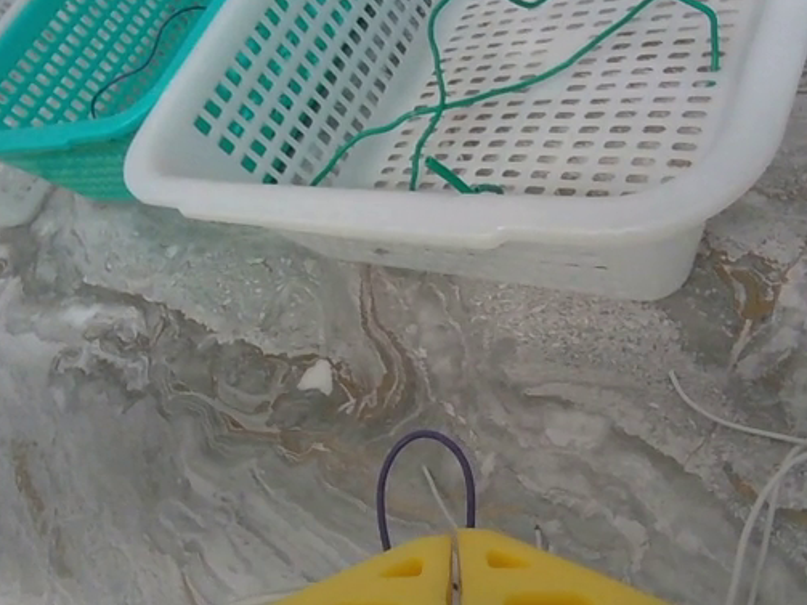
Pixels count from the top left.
Lining up with the white perforated plastic basket @ [573, 246] — what's the left/right and up/down move for the gripper?
A) 31 millimeters left and 22 millimeters down
B) 31 millimeters left and 22 millimeters up
C) 31 millimeters right and 22 millimeters up
D) 31 millimeters right and 22 millimeters down

C) 31 millimeters right and 22 millimeters up

What is the distance that the fingertips are from the teal perforated basket @ [28, 142]?
A) 577 millimeters
B) 228 millimeters
C) 362 millimeters

C) 362 millimeters

Robot self-check: advance 40 millimeters in gripper direction; still short of the white perforated plastic basket @ [573, 246]?
A) Yes
B) No

A) Yes

